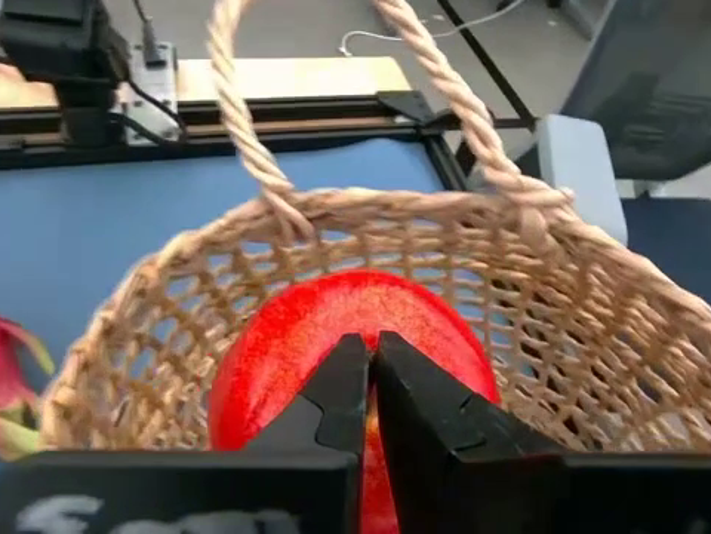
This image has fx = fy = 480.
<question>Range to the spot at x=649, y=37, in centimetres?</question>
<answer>The camera is 80.0 cm from the spot at x=649, y=37.</answer>
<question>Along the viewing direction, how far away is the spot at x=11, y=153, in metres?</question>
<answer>I'd say 0.438 m.</answer>
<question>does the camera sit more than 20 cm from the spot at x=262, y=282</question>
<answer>Yes</answer>
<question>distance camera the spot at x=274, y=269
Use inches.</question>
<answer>It's about 11.0 in away.</answer>
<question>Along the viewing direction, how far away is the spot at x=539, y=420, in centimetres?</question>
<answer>The depth is 37.0 cm.</answer>
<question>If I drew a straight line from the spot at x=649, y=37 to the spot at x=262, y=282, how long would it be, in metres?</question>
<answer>Close to 0.826 m.</answer>
